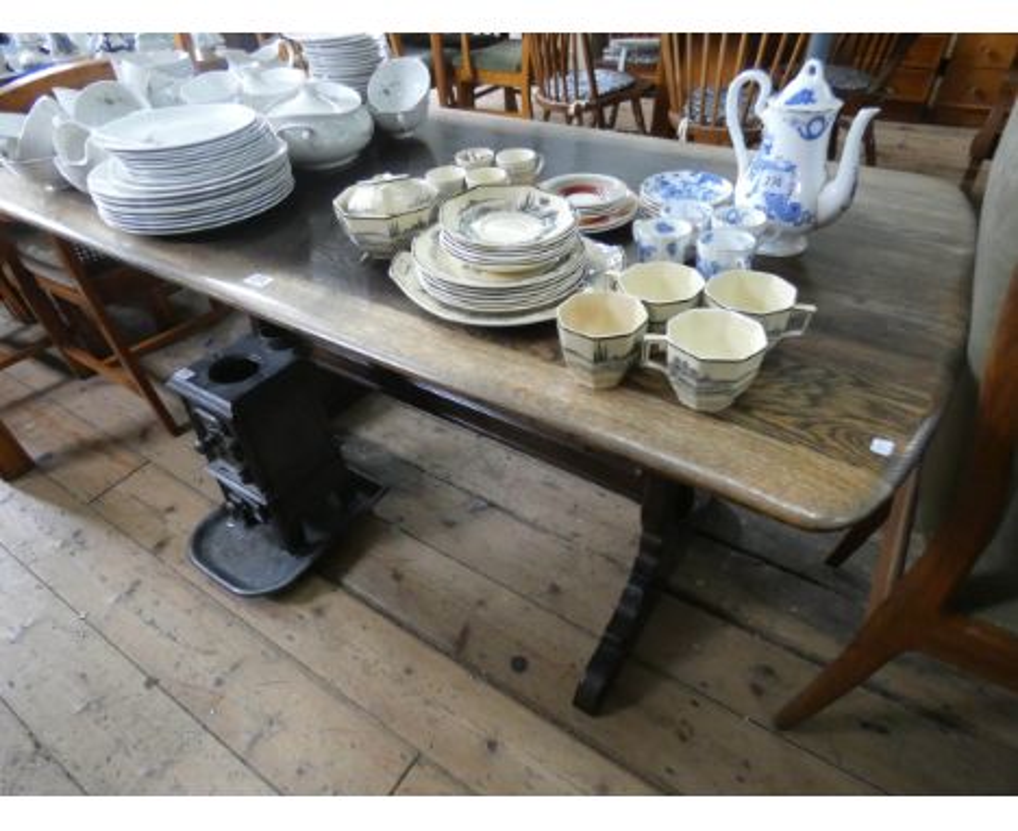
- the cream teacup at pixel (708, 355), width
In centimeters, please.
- 11.6 centimeters.
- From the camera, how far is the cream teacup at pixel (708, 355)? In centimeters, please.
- 72.3 centimeters.
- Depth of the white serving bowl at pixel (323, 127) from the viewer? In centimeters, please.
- 115.4 centimeters.
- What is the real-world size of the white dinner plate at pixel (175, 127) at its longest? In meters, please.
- 0.235 meters.
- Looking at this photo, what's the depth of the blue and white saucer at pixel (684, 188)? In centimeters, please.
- 101.7 centimeters.
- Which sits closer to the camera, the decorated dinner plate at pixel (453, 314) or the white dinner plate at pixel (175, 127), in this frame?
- The decorated dinner plate.
